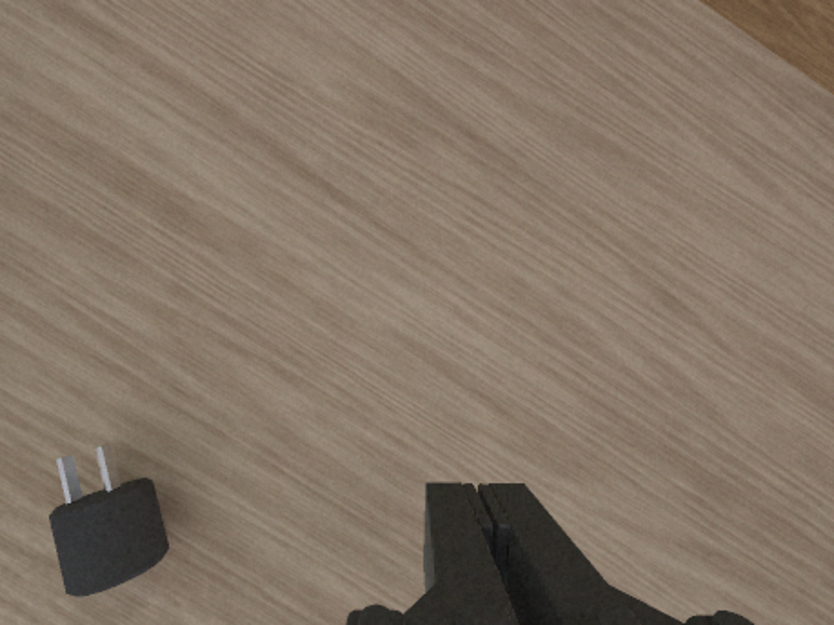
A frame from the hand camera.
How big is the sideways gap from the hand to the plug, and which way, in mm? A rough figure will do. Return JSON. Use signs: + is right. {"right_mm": -108}
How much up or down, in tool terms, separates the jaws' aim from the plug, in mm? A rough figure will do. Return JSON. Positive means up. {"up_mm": -20}
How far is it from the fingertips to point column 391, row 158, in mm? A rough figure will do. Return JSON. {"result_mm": 154}
